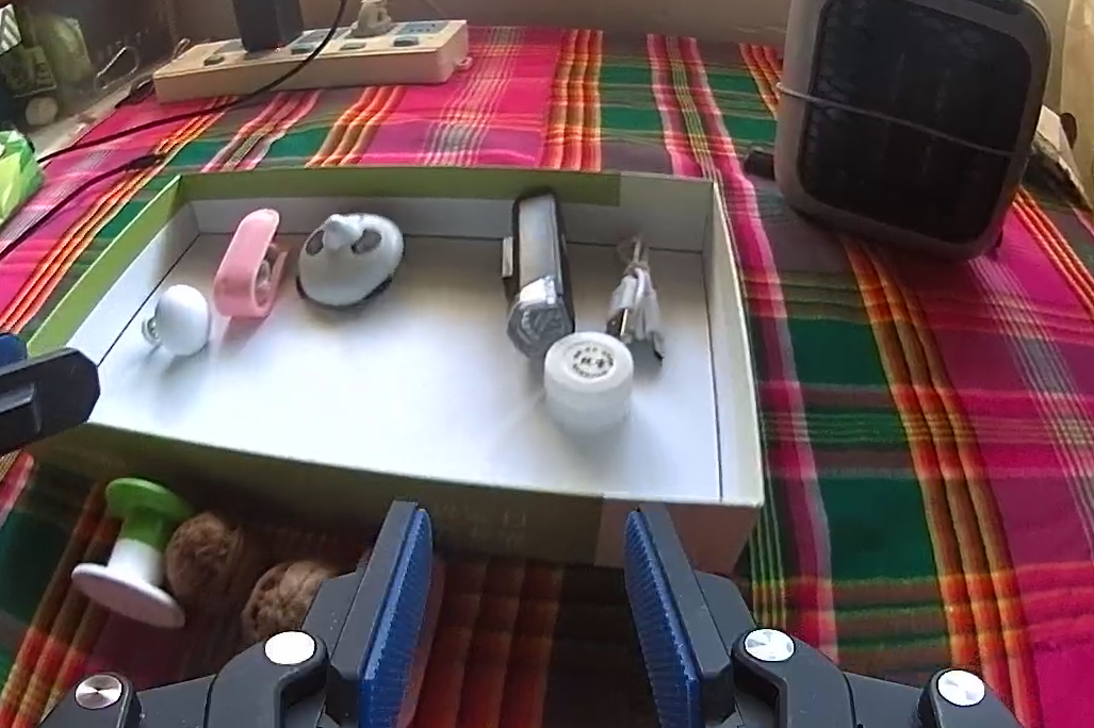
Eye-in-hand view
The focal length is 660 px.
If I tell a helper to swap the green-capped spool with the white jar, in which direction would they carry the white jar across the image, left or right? left
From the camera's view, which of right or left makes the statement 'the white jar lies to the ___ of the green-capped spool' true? right
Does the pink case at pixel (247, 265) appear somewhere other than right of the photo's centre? yes
